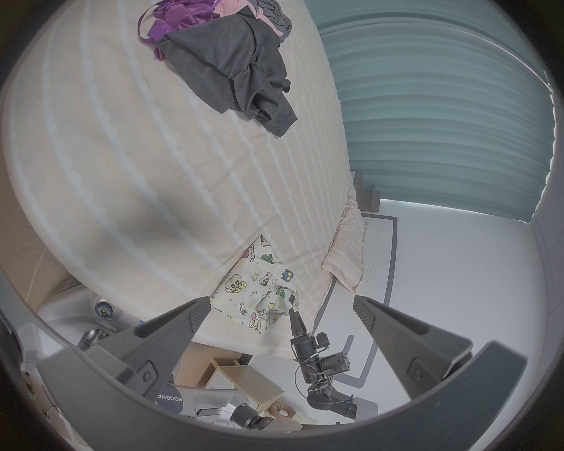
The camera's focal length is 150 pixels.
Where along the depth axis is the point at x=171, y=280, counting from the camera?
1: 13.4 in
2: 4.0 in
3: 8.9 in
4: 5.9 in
3
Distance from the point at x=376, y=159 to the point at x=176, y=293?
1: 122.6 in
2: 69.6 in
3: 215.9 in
2
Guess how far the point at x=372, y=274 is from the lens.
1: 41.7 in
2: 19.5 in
1
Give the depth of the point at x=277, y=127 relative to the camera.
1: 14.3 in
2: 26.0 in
1
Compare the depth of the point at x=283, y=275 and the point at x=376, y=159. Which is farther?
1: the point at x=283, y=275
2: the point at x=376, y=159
2
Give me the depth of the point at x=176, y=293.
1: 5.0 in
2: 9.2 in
2
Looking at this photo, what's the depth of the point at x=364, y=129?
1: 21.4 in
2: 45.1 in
2
